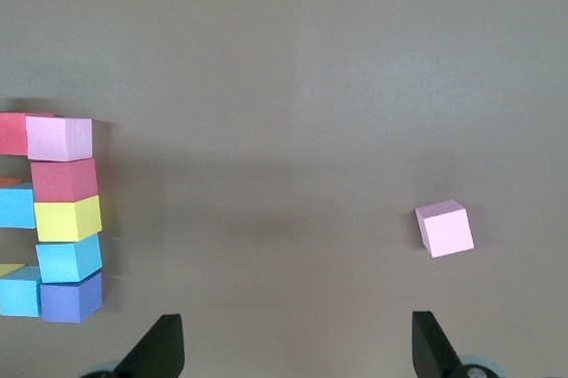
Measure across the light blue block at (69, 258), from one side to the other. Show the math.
True size: about 6.1 cm
Edge pixels: (67, 244), (74, 282)
Apparent size = sqrt((74 - 67)^2 + (282 - 244)^2) = 39 px
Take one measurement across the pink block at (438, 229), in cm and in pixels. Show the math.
True size: about 6.6 cm
Edge pixels: (422, 233), (468, 222)
Apparent size = sqrt((468 - 422)^2 + (233 - 222)^2) = 47 px
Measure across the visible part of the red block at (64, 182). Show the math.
True size: about 5.7 cm
Edge pixels: (63, 162), (66, 201)
Apparent size = sqrt((66 - 63)^2 + (201 - 162)^2) = 39 px
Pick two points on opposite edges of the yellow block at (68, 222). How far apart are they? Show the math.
True size: about 5.9 cm
Edge pixels: (66, 203), (71, 242)
Apparent size = sqrt((71 - 66)^2 + (242 - 203)^2) = 39 px
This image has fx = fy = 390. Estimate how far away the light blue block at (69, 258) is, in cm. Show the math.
Distance from the camera = focal length * true size / apparent size = 390 * 6.1 / 39 = 61.0 cm
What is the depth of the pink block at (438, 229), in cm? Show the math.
Distance from the camera = focal length * true size / apparent size = 390 * 6.6 / 47 = 54.8 cm
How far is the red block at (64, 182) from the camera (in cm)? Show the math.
Distance from the camera = focal length * true size / apparent size = 390 * 5.7 / 39 = 57.0 cm
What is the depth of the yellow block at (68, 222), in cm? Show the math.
Distance from the camera = focal length * true size / apparent size = 390 * 5.9 / 39 = 59.0 cm
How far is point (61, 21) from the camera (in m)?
0.587
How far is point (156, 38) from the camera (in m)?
0.584
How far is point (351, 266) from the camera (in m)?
0.626
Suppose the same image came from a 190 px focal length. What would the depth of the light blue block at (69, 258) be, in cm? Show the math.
Distance from the camera = focal length * true size / apparent size = 190 * 6.1 / 39 = 29.7 cm
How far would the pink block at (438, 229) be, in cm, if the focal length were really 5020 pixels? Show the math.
Distance from the camera = focal length * true size / apparent size = 5020 * 6.6 / 47 = 704.9 cm
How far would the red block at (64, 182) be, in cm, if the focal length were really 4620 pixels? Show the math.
Distance from the camera = focal length * true size / apparent size = 4620 * 5.7 / 39 = 675.2 cm
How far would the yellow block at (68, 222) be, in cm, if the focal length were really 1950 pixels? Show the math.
Distance from the camera = focal length * true size / apparent size = 1950 * 5.9 / 39 = 295.0 cm
